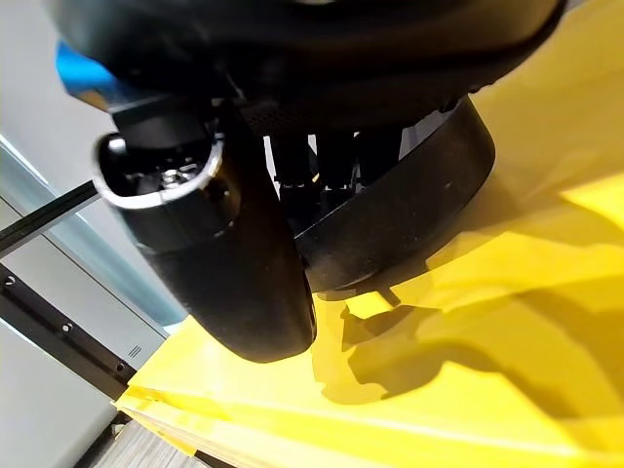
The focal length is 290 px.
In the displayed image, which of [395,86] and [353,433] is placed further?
[353,433]

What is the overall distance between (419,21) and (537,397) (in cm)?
10.4

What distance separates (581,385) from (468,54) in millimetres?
95

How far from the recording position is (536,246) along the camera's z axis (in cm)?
12.5

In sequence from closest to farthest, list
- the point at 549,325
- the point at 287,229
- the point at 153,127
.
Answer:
1. the point at 153,127
2. the point at 287,229
3. the point at 549,325

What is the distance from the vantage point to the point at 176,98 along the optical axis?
0.048m

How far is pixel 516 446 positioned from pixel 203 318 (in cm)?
9.2

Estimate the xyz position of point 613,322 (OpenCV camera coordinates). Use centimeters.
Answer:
(9.4, 2.5, 9.0)

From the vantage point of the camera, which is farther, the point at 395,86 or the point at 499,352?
the point at 499,352

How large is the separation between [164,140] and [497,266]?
0.437 feet

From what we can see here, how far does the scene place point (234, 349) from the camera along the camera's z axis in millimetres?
79

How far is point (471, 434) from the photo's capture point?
90mm

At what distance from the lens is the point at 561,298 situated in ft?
0.344

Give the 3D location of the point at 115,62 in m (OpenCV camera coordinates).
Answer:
(-0.029, -0.027, 0.044)

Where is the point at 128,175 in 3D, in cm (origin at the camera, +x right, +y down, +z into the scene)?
(-3.3, -1.2, 5.3)

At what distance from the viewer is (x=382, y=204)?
0.406 feet

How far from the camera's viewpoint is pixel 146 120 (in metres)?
0.049

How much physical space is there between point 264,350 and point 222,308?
2.1 cm

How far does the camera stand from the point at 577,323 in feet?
0.314

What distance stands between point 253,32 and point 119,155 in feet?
0.104

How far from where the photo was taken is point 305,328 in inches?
3.25

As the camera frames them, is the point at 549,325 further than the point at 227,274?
Yes

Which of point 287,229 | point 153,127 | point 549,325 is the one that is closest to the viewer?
point 153,127
